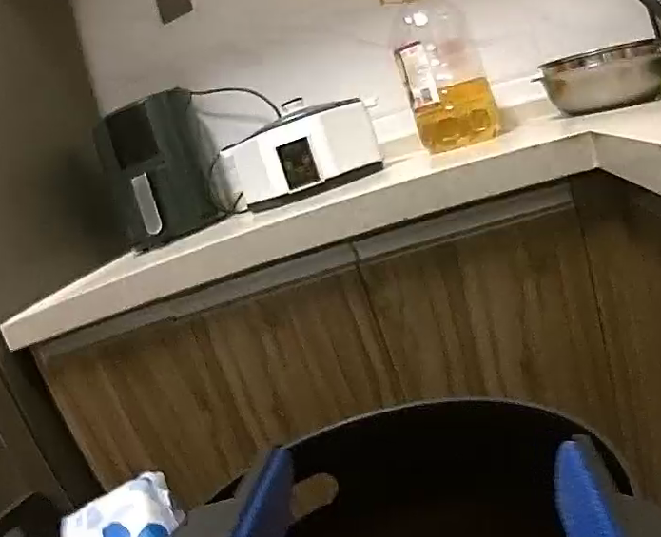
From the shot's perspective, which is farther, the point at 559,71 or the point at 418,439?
the point at 559,71

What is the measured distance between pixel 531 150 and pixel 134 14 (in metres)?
1.10

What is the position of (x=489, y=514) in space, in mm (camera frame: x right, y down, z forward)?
(92, 147, 314)

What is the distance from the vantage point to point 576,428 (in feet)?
0.79

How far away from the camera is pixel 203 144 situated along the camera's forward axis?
1.22 meters

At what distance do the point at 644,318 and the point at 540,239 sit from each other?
0.18 meters

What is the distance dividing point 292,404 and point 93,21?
1.13 meters

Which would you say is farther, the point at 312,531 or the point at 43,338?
the point at 43,338

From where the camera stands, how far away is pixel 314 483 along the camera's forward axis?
1.103 feet

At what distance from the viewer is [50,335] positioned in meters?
0.89

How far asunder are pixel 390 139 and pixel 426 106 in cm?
23.7

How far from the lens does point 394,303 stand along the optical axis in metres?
0.78

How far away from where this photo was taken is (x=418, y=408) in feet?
1.04

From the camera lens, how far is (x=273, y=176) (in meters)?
1.00

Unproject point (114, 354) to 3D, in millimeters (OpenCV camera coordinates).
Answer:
(-355, 132, 892)

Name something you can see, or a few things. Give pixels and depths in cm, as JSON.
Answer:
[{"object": "white cooker", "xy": [302, 156], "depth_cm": 98.2}, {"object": "oil bottle", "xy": [441, 70], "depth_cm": 100.1}, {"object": "dark appliance", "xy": [150, 171], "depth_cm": 112.0}, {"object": "steel bowl", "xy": [609, 76], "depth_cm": 91.5}]

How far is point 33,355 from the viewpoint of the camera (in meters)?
0.94
